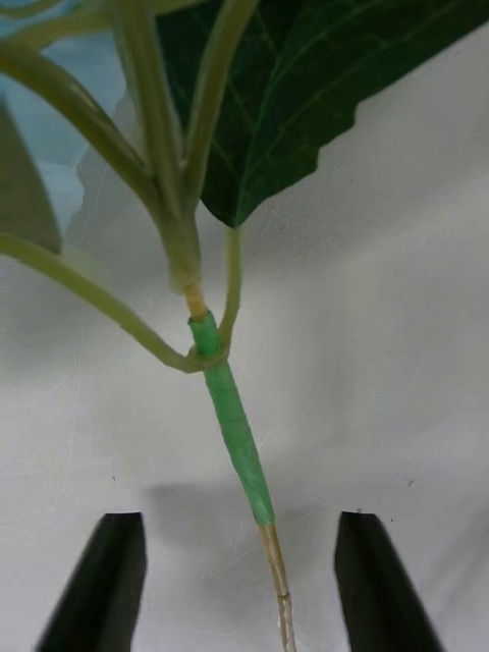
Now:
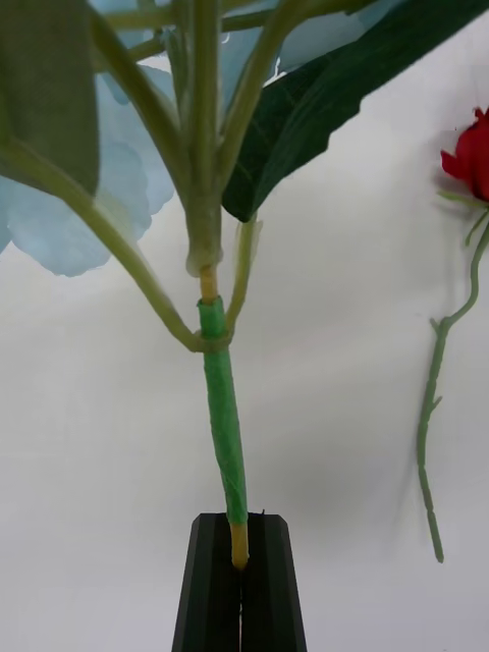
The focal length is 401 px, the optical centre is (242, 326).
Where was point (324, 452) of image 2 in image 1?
[291, 508]
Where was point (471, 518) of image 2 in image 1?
out of view
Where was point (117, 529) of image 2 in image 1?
out of view
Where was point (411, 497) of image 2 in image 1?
out of view
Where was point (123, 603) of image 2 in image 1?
out of view
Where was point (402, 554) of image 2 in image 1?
out of view
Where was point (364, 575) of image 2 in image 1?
out of view
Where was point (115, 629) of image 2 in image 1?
out of view
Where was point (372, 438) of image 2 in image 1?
[412, 468]
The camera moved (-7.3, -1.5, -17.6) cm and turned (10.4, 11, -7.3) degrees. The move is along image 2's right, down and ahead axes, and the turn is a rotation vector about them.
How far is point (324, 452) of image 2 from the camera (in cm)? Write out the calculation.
Match in image 1: (291, 508)
Lens distortion: small
Without the rotation = (291, 508) rotated by (-10.4, -11, 7.3) degrees = (184, 605)
Parallax in y = 605 - 452 = 153 px
Pixels from centre = 605 - 326 = 279 px
Depth = (focal length · move down - pixels from centre · move ahead) / parallax = (401 · (-1.5) - 279 · (-17.6)) / 153 = (-601.5 - (-4910.4)) / 153 = 4308.9 / 153 = 28.2 cm
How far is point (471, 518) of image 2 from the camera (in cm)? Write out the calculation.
Match in image 1: out of view, so can't triangulate
Depth ≈ 31.5 cm
